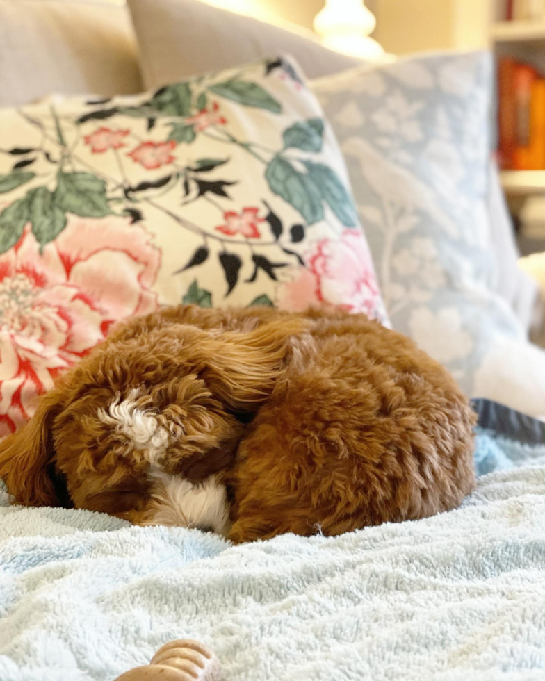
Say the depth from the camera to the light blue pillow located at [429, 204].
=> Somewhere near 1.39 m.
